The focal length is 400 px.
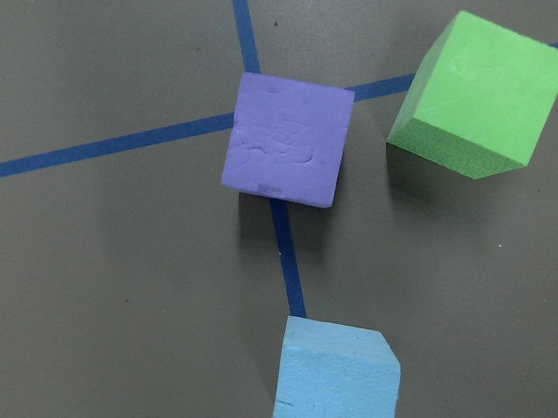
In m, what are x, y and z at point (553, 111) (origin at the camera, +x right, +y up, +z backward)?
(0.170, 0.060, -0.248)

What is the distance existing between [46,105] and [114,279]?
0.126 m

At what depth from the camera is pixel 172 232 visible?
10.29 inches

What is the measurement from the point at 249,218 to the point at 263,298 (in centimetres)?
5.2

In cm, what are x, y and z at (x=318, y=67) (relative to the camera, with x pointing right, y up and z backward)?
(2.5, 9.0, -25.9)

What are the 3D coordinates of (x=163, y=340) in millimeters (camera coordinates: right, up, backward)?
(-74, -86, -259)

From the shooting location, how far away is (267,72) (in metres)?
0.261

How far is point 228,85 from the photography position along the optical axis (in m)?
0.262

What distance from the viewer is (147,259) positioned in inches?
10.30

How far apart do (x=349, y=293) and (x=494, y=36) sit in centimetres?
16.1

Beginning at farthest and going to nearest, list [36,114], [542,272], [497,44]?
[36,114] > [542,272] > [497,44]

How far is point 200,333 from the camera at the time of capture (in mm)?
258

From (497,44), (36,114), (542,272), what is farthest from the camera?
(36,114)

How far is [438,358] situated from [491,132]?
14.0 cm

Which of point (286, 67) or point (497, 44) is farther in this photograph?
point (286, 67)

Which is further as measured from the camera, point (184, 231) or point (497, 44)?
point (184, 231)

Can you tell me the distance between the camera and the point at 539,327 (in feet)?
0.802

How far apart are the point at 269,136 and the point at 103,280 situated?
152mm

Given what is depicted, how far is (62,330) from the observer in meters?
0.264

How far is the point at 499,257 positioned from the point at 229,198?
172mm

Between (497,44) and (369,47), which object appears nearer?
(497,44)

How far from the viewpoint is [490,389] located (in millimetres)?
245

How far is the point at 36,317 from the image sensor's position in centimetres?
26.5
